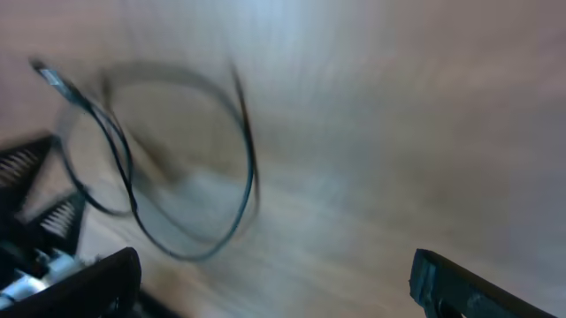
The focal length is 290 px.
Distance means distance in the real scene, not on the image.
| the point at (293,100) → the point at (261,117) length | 3 cm |
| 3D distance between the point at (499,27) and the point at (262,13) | 11 cm |
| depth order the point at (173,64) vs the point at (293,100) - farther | the point at (173,64) |
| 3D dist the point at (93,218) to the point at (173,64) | 36 cm |
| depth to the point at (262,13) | 16 cm |
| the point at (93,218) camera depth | 45 cm |
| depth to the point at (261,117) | 19 cm |
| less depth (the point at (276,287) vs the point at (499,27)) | the point at (499,27) |
